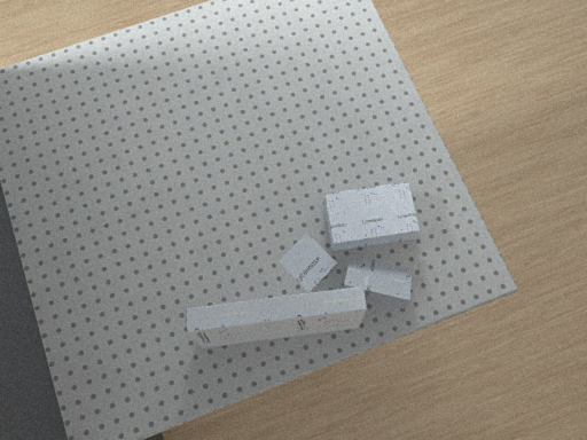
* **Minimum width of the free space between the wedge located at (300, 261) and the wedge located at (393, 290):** 0.7 inches
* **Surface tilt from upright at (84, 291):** 90°
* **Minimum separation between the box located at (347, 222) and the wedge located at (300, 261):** 0.5 inches
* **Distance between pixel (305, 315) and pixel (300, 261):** 6.9 inches
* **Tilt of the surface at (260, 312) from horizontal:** 0°
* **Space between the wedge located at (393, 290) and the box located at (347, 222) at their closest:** 0.4 inches
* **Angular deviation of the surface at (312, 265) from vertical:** 74°
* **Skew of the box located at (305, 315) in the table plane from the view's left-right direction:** 7°
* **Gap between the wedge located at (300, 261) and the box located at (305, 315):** 1.3 inches
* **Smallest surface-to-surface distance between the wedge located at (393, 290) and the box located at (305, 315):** 0.7 inches
